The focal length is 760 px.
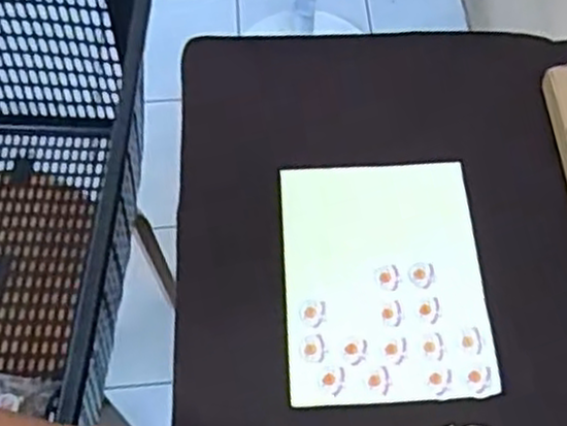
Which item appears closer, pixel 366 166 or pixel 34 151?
pixel 366 166

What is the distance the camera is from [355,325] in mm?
618

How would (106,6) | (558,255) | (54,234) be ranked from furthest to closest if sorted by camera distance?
(54,234)
(106,6)
(558,255)

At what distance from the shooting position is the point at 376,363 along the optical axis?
0.605m

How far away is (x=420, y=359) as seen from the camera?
0.606 metres

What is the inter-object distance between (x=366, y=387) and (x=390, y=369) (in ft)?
0.077

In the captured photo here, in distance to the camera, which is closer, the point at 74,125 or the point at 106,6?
the point at 106,6

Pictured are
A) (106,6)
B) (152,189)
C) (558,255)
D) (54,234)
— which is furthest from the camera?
(152,189)

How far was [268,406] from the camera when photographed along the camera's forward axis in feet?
1.929

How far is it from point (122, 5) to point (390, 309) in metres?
0.522

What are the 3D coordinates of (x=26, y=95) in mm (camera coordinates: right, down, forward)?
(-346, -160, 1056)

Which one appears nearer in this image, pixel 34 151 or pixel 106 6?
pixel 106 6

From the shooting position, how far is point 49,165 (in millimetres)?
1063

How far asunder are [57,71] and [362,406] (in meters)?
0.653

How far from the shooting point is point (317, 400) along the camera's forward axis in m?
0.592

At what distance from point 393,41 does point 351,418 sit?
360mm

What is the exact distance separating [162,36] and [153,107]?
1.069 feet

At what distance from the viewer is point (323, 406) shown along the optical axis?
59.0 centimetres

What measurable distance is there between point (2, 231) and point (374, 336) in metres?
0.600

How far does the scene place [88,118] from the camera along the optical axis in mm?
1060

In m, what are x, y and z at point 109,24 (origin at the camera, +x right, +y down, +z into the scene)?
(-0.213, -0.232, 0.946)

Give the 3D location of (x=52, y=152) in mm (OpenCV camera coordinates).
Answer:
(-313, -84, 1064)

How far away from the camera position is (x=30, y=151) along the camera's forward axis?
106.8 cm
